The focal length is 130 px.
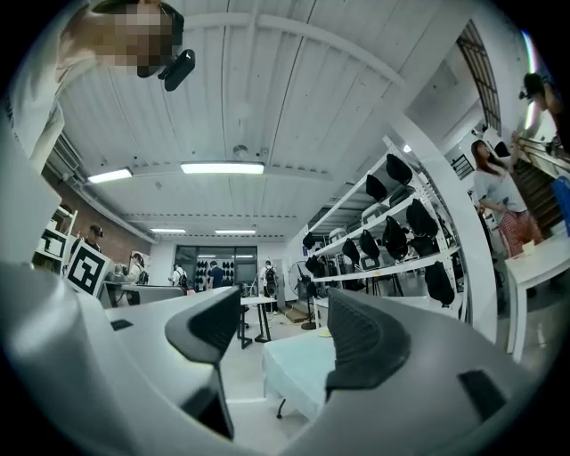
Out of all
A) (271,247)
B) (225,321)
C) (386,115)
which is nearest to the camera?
(225,321)

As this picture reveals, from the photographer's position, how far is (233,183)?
256.2 cm

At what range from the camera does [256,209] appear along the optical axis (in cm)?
363.2

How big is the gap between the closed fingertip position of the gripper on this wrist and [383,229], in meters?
1.598

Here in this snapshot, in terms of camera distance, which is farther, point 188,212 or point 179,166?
point 188,212

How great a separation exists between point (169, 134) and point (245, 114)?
3.868ft

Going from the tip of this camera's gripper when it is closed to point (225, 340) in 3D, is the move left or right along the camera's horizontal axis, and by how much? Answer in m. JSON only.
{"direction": "left", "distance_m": 0.027}

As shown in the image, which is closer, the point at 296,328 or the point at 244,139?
the point at 244,139

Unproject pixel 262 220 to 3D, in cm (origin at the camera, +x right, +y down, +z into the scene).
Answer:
(-63.7, -12.1, 415.1)

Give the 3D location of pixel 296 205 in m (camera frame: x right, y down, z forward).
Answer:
(0.358, -0.511, 3.572)

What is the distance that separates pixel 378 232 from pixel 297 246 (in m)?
4.500

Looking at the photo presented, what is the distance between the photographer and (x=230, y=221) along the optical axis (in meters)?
3.959

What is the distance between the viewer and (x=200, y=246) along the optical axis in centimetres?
529.5

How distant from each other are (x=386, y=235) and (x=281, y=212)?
3160 mm

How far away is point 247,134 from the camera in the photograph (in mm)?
1643

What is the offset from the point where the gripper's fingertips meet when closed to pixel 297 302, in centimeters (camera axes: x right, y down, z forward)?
(53.3, 283.3, 445.1)

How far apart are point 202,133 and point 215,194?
151.6cm

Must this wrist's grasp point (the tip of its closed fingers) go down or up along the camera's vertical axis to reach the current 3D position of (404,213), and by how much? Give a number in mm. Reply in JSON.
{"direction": "up", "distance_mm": 141}

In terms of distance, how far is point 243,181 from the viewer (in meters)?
2.556

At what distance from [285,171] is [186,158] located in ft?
5.551

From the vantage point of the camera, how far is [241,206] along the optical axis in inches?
133.43

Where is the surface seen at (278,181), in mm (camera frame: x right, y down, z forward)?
(-90, -869, 2643)

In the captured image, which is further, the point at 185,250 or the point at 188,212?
the point at 185,250

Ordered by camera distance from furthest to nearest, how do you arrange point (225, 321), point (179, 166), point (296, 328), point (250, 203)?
point (250, 203) > point (296, 328) > point (179, 166) > point (225, 321)

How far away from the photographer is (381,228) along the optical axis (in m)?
1.209

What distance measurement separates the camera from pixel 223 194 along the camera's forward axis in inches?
113.32

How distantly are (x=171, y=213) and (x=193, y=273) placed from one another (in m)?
2.790
